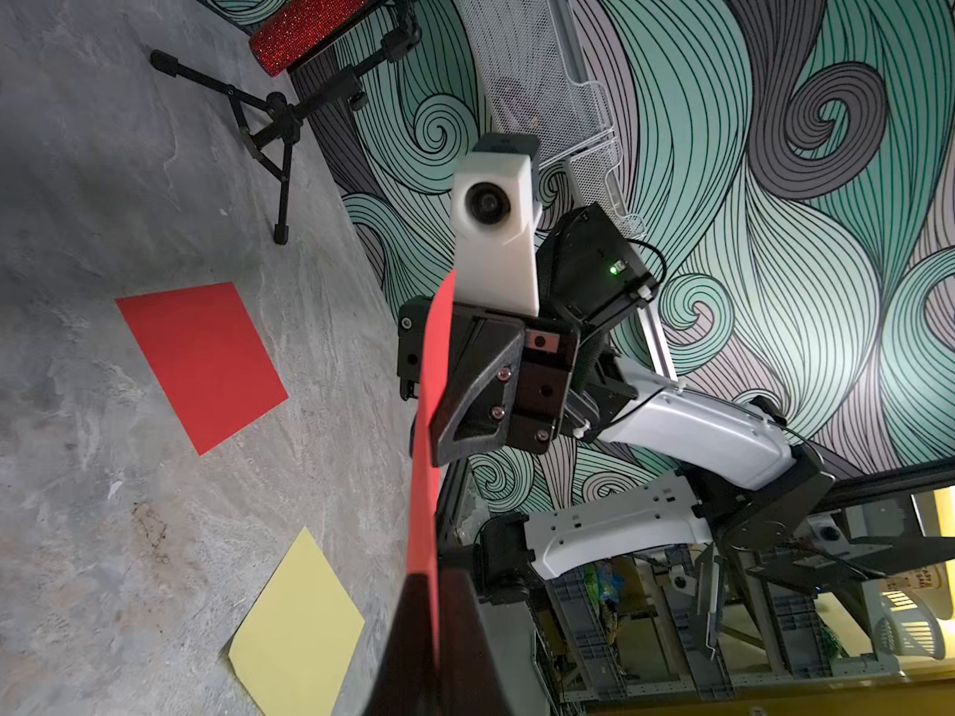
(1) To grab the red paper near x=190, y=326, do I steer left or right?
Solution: Left
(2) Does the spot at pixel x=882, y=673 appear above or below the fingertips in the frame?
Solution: Below
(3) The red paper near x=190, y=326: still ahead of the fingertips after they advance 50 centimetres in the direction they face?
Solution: No
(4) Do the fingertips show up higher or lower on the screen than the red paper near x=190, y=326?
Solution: Lower
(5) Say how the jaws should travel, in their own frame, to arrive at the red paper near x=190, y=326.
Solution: Left 20.5 centimetres, down 3.7 centimetres, forward 25.1 centimetres
